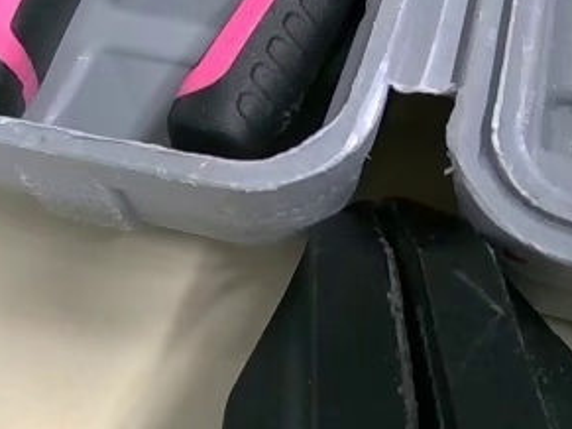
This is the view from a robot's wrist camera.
In camera coordinates, the spot at pixel x=346, y=386 has a depth of 63mm.
Taking depth into account, the spot at pixel x=360, y=26 and the spot at pixel x=46, y=197 are 43mm apart.
The distance between the camera and the spot at pixel x=91, y=319 comes out to 100mm.
The distance between the lens and the spot at pixel x=81, y=217 is 97mm.
From the viewpoint of this photo, the spot at pixel x=457, y=376 is 62mm away.
From the lens, the spot at pixel x=360, y=26 is about 92mm away.
